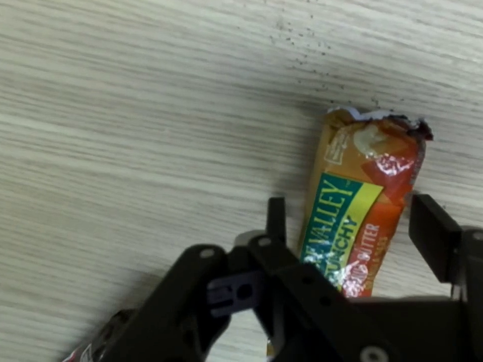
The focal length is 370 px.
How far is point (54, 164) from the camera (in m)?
0.177
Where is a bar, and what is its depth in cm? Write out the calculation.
Pixel: (357, 203)
Edge pixels: (310, 179), (400, 214)
Size in pixels = √((400 - 310)² + (214 - 179)²) = 97 px
Physical size ≈ 3.9 cm
Distance from the camera = focal length · physical size / size in pixels = 370 · 3.9 / 97 = 14.9 cm
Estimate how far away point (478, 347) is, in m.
0.070
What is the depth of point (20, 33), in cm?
16.1
